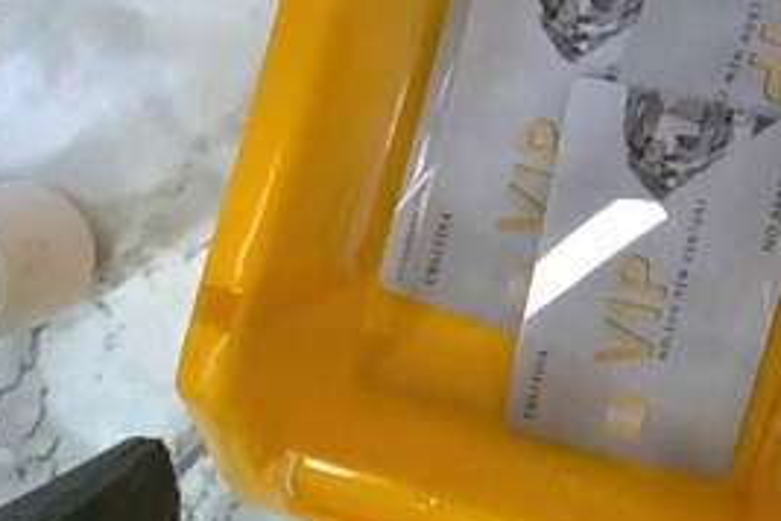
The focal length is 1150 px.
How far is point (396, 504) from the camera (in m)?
0.24
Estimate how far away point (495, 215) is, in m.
0.26
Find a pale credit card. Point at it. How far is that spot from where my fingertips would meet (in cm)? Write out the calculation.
Where the fingertips would meet: at (507, 463), depth ≈ 14.9 cm
Pale credit card: at (680, 194), depth ≈ 24.7 cm
Forward = object depth - fingertip depth = 24.7 - 14.9 = 9.8 cm
Right of the fingertips ≈ 3.3 cm
Down from the fingertips ≈ -4.5 cm
Distance = √(forward² + right² + down²) = √(9.8² + 3.3² + (-4.5)²) = 11.3 cm
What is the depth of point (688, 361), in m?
0.26
